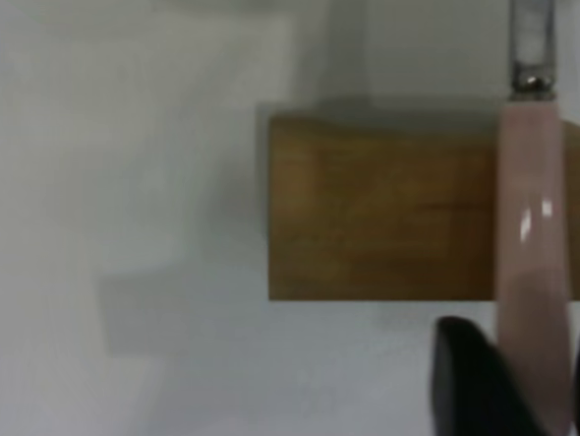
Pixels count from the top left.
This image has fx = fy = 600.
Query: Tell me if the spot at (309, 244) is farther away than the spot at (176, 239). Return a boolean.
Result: false
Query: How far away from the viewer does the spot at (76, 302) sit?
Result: Along the camera's viewing axis, the spot at (76, 302) is 16.0 centimeters out.
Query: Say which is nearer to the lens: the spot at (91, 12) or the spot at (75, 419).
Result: Out of the spot at (91, 12) and the spot at (75, 419), closest to the camera is the spot at (91, 12).
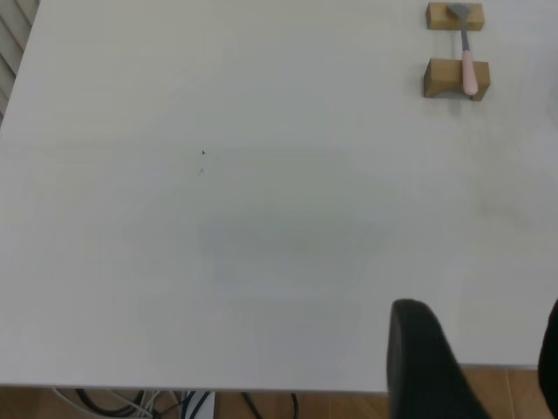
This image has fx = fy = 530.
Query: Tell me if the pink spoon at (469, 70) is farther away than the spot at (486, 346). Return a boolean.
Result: true
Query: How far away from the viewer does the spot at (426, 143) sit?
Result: Along the camera's viewing axis, the spot at (426, 143) is 55.5 centimeters out.
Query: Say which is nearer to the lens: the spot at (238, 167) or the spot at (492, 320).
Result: Out of the spot at (238, 167) and the spot at (492, 320), closest to the camera is the spot at (492, 320).
